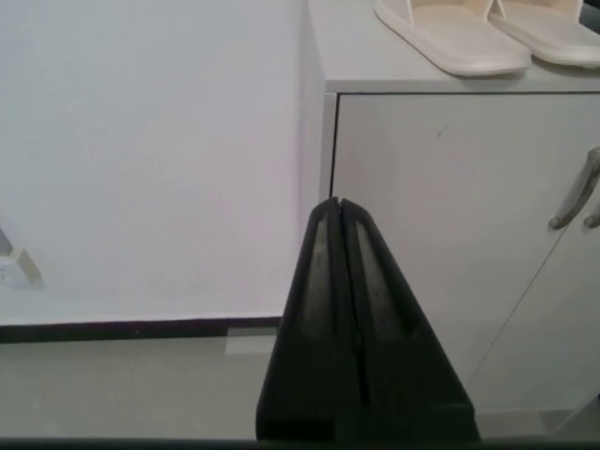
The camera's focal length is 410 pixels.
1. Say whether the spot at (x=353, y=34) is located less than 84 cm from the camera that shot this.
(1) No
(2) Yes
(2)
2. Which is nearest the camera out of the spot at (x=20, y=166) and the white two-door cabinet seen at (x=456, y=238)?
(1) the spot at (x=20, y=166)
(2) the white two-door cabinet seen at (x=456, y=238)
(2)
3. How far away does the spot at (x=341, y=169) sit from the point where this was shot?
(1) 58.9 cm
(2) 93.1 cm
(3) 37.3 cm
(3)
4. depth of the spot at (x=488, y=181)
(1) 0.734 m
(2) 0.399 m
(2)
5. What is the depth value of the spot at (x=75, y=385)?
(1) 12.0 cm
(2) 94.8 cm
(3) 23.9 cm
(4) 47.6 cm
(2)
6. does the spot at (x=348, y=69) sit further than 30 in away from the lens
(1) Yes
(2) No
(2)
